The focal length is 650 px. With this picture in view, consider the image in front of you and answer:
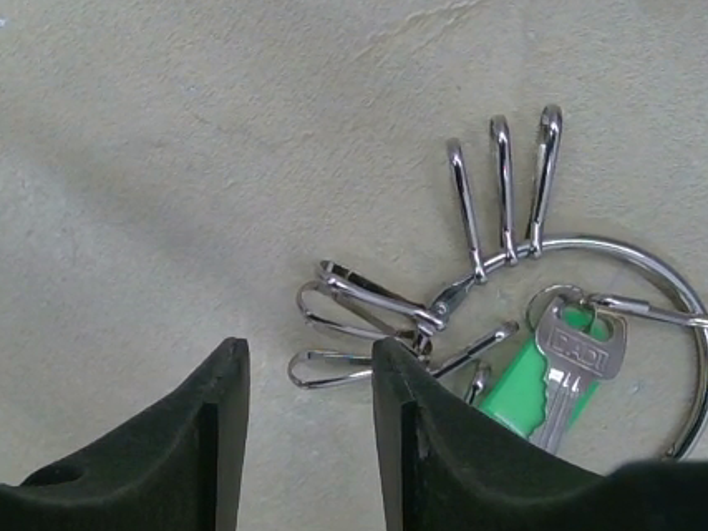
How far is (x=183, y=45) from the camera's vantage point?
0.555 ft

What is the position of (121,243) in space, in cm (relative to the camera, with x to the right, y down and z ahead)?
(-6.6, -0.6, 18.1)

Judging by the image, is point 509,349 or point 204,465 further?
point 509,349

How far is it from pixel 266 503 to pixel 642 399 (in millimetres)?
114

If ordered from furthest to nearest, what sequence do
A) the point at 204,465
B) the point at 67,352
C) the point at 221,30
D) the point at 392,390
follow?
1. the point at 67,352
2. the point at 221,30
3. the point at 392,390
4. the point at 204,465

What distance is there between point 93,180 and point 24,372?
64mm

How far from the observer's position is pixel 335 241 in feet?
0.587

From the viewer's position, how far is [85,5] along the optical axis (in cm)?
16.7

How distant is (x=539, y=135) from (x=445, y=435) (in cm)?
10.6

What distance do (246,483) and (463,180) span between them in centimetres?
11.0

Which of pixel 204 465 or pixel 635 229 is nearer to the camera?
pixel 204 465

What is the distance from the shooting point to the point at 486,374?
0.183 metres

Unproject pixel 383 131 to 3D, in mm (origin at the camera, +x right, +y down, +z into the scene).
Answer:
(8, -35, 172)

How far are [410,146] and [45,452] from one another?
144 mm

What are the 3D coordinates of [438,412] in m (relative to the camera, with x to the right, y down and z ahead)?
(0.013, 0.022, 0.098)

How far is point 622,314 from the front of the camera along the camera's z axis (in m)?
0.181

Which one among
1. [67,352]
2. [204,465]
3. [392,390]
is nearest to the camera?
[204,465]

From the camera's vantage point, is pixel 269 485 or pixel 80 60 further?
pixel 269 485

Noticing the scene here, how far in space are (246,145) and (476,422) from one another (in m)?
0.107

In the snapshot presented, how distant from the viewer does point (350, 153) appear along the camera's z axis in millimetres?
174

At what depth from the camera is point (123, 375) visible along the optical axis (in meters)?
0.189

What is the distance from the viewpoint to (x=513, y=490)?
0.219 feet

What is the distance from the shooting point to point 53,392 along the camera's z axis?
191 mm
